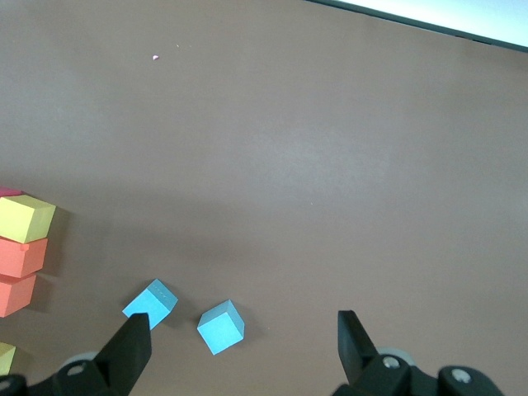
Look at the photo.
1. To shift a digital zoom from framing the orange block at 21,259 to framing the light blue cube at 220,326, which horizontal direction must the view pan in the image, left or right?
Right.
2. If someone said the light blue cube at 220,326 is to the right of the yellow cube at 26,216 in this photo, would they be right?
Yes.
3. Sorting by position in the frame with the highest in the image listed first, which of the orange block at 21,259 or the light blue cube at 220,326 comes first?
The orange block.
4. To drag a selection box from the center of the light blue cube at 220,326 to the center of the orange block at 21,259 in top-origin pixel coordinates, would the y displacement be negative or positive?
Negative.
